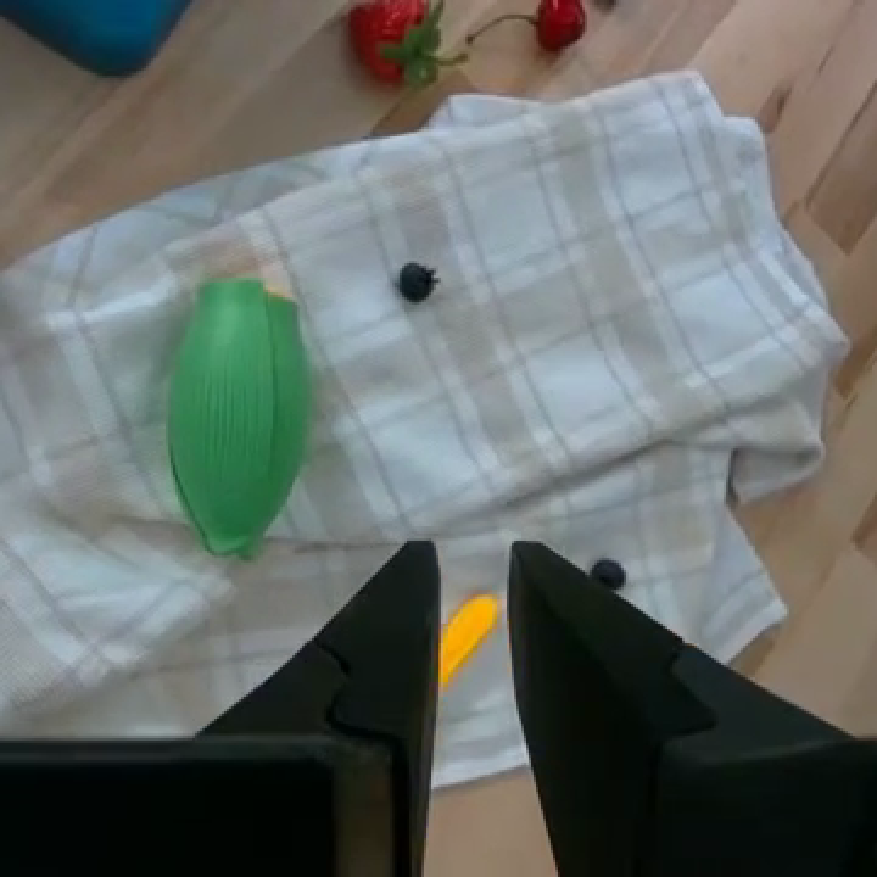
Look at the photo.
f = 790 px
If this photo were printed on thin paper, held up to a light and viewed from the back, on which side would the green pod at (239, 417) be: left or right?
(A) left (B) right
B

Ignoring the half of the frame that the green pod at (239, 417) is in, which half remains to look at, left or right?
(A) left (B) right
B

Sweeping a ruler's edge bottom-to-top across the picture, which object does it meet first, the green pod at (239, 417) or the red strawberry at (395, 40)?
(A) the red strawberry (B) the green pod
B

